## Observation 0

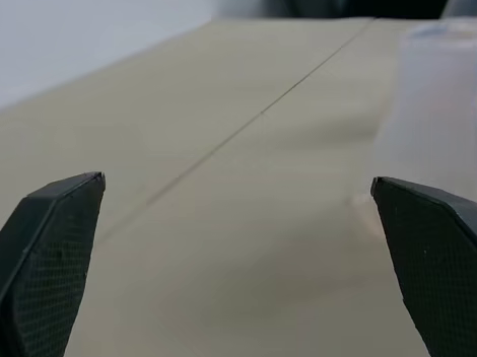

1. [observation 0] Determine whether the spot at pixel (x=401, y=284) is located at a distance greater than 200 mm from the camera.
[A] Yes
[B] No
[B]
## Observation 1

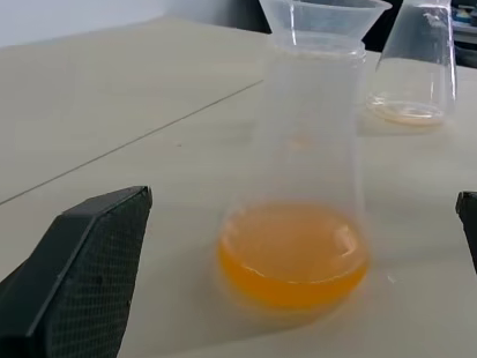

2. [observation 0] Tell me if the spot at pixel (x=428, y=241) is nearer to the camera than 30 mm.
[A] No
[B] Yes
[A]
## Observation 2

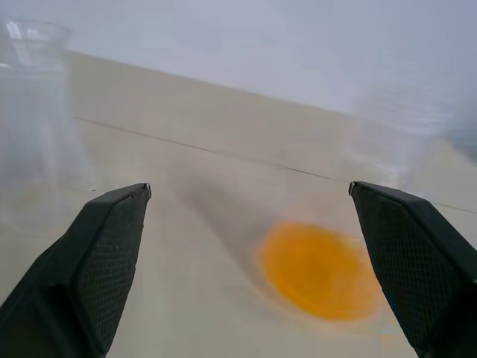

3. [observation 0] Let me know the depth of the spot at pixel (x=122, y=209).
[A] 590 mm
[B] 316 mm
[B]
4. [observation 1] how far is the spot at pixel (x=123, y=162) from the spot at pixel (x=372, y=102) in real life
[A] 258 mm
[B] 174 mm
[A]
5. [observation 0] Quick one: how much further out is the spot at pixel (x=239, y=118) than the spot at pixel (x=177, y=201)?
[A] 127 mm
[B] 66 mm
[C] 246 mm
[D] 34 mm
[A]
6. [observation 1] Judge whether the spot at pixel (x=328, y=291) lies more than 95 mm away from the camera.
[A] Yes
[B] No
[A]
